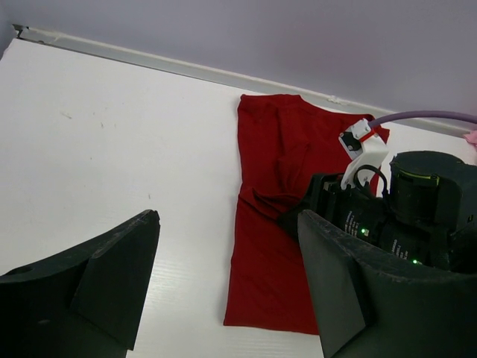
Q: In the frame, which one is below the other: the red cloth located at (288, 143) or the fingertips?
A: The fingertips
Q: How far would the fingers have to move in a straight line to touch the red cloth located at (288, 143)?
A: About 0.380 m
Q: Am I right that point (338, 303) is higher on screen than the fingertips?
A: No
